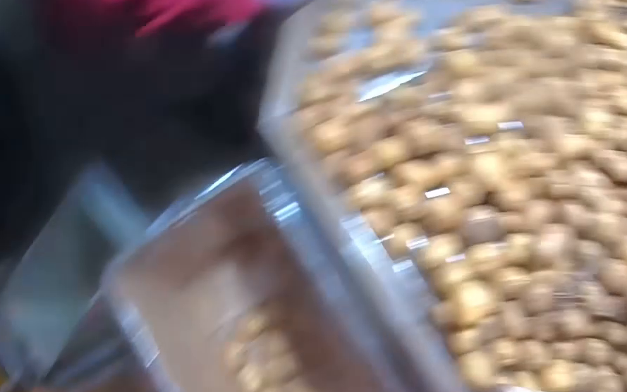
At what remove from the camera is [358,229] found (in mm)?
500

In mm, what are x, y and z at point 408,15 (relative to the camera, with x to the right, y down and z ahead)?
(132, -283, 616)

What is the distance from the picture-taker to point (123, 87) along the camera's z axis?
1035 mm

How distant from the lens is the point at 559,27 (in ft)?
1.876

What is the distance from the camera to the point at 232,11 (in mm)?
505

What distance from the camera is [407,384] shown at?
0.473 meters

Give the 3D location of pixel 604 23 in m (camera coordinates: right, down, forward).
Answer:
(0.443, -0.311, 0.553)

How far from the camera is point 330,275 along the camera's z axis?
0.504 m

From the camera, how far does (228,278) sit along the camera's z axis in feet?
2.480

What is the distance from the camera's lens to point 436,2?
0.626 m

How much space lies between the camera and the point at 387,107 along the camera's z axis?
0.572 metres

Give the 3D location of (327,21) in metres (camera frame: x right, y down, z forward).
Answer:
(0.012, -0.257, 0.603)
